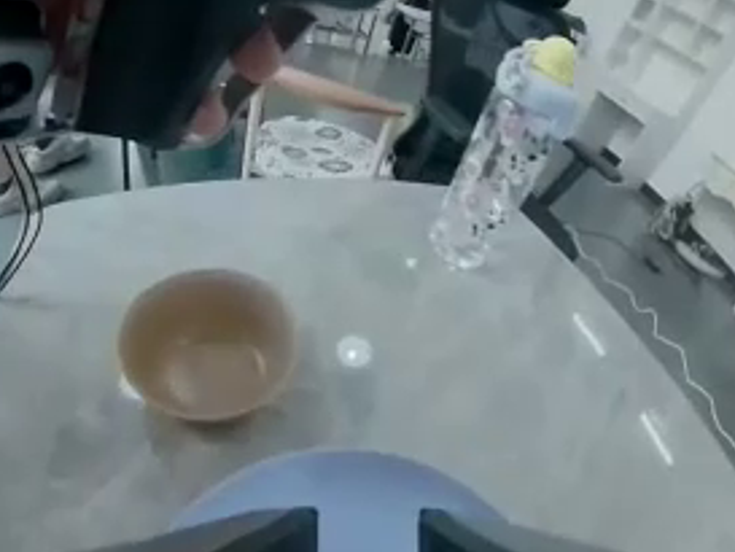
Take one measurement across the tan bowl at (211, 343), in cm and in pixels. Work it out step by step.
Physical span ≈ 10.6 cm
Opposite edges: (205, 270), (205, 424)
Apparent span = 424 − 270 = 154 px
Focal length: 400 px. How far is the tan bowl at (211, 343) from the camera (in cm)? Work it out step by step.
Depth = focal length × physical span / apparent span = 400 × 10.6 / 154 = 27.5 cm
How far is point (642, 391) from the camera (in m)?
0.40
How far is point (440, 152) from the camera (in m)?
0.96
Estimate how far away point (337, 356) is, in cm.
32.3
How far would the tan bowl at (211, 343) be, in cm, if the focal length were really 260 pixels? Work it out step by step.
Depth = focal length × physical span / apparent span = 260 × 10.6 / 154 = 17.9 cm
